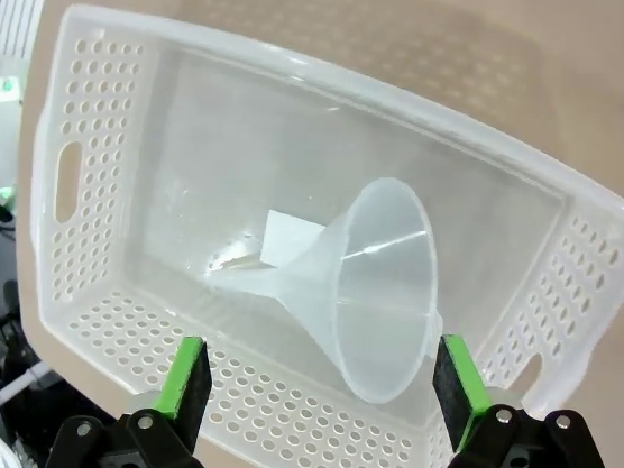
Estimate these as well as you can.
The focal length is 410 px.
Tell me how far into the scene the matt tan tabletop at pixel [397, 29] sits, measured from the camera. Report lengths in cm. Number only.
19.0

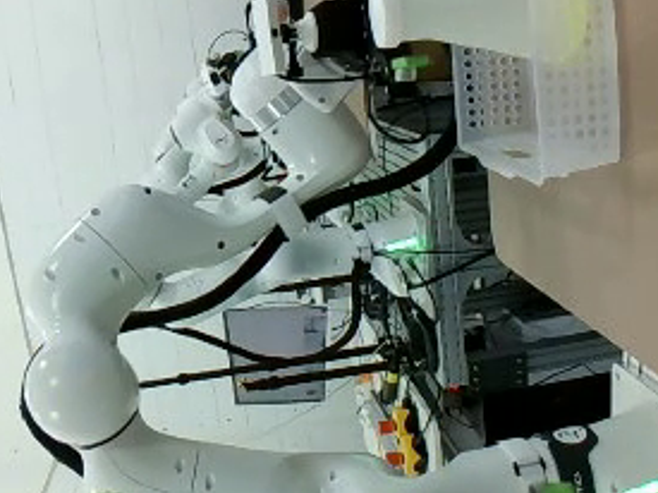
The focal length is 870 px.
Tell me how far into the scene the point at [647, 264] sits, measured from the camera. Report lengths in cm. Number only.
64.7

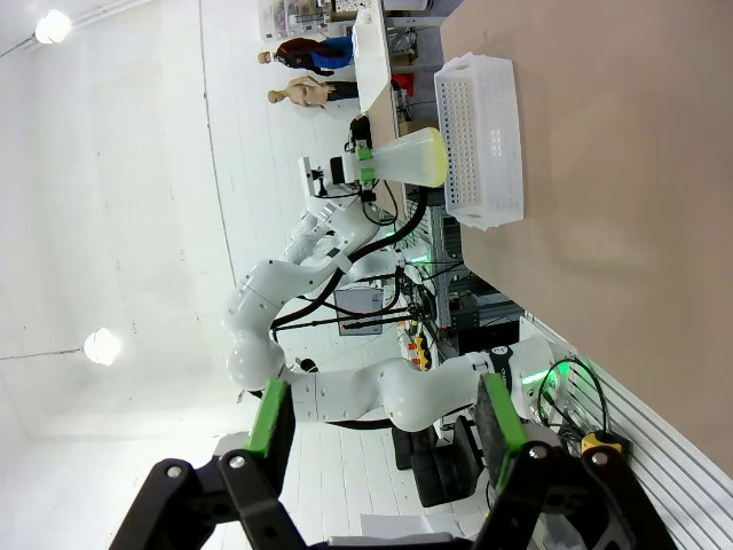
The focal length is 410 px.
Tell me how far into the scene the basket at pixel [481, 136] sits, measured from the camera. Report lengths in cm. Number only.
59.7

